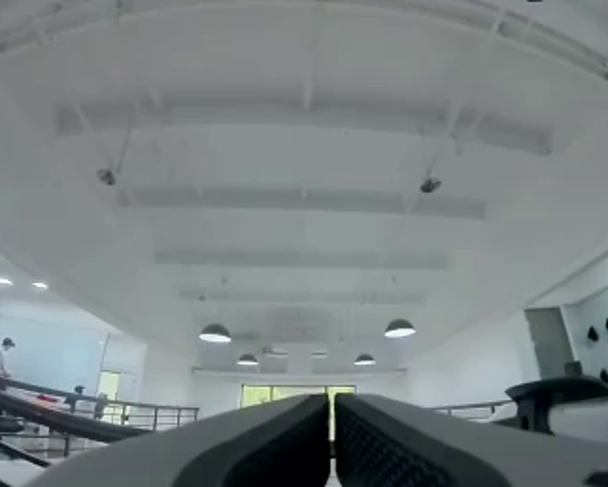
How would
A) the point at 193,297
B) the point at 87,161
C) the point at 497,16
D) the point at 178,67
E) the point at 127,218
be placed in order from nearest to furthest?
1. the point at 497,16
2. the point at 178,67
3. the point at 87,161
4. the point at 127,218
5. the point at 193,297

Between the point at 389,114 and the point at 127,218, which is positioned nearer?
the point at 389,114

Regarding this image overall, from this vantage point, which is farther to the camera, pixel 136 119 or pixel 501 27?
pixel 136 119

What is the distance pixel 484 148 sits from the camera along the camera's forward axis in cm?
291.4

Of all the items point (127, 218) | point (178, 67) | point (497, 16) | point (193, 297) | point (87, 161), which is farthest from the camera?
point (193, 297)

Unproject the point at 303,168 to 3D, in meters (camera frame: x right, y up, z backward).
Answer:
(-0.017, 0.912, -3.415)

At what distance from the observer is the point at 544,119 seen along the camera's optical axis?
2421 mm

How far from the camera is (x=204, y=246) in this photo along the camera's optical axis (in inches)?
187.69

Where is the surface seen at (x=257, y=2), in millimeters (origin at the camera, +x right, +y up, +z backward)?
(-352, 1699, -1668)

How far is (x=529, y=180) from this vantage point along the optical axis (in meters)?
3.244

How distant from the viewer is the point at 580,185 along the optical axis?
8.453 feet

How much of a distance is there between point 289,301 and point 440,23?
5.359 metres

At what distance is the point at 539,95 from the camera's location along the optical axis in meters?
2.190

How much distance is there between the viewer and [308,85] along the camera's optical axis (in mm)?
2437

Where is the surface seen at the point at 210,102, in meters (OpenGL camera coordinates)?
(-0.950, 1.412, -2.656)

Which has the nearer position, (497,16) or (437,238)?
(497,16)

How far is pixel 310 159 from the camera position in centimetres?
328.7

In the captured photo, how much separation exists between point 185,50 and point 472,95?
272.2cm

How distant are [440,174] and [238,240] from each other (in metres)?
3.197

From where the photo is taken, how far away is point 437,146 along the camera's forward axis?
2.964m

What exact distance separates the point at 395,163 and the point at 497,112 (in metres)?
1.287

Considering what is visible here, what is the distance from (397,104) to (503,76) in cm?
107.9

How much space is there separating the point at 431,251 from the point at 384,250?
37.28 inches
